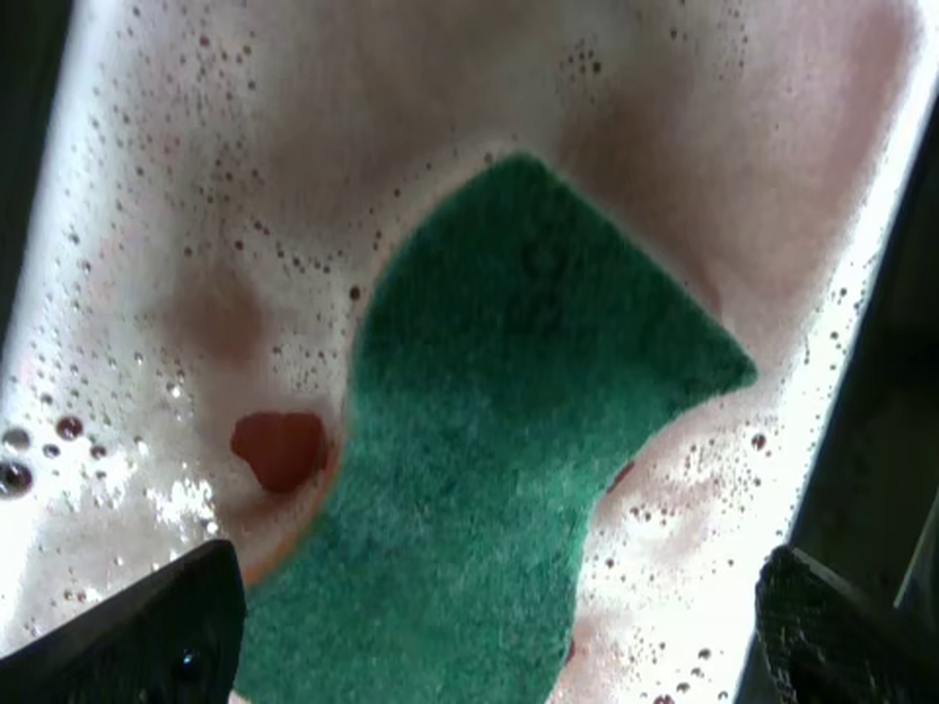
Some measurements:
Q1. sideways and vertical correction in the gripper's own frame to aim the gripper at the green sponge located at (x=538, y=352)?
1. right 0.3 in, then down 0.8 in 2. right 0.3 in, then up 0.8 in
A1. 2. right 0.3 in, then up 0.8 in

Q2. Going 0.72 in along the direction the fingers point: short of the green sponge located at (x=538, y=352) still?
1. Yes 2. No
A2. 1. Yes

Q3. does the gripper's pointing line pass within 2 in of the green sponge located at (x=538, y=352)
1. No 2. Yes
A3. 2. Yes

